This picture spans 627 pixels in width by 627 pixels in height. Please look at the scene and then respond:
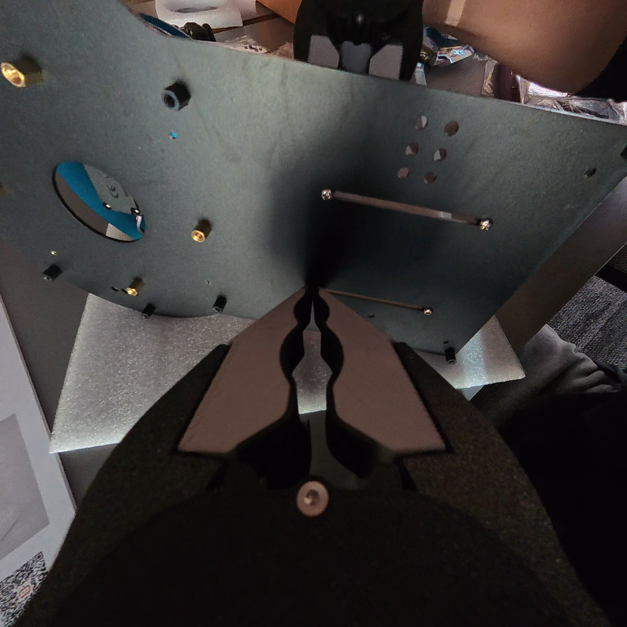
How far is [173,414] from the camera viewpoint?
0.07 meters

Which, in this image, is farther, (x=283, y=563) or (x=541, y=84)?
(x=541, y=84)

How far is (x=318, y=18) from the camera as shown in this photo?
8.60 inches

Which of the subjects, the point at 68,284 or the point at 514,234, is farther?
the point at 68,284

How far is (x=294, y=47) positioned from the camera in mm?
224

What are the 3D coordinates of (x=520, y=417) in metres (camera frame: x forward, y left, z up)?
(0.274, -0.204, -0.102)

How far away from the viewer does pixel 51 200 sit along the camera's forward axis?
129mm

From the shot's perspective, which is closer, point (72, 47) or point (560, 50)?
point (72, 47)

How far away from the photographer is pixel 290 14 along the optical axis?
447 mm

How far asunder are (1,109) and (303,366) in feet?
0.56

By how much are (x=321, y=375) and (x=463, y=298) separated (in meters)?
0.10

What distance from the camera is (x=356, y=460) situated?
72 mm

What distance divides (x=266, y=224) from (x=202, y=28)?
32.0cm

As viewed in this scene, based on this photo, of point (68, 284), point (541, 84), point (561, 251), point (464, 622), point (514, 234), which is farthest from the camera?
point (541, 84)

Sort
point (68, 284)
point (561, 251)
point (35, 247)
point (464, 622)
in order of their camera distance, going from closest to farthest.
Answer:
point (464, 622) < point (35, 247) < point (68, 284) < point (561, 251)

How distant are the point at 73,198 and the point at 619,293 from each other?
161.6 centimetres

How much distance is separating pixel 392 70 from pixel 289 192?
0.610 feet

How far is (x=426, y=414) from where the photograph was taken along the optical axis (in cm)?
7.1

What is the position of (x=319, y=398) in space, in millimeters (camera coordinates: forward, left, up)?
(174, -4, -53)

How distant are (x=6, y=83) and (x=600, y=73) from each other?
0.39m

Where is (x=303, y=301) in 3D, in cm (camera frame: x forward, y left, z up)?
(12.0, 0.4, 0.5)

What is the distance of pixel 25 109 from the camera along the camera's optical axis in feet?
0.34

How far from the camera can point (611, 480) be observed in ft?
0.63
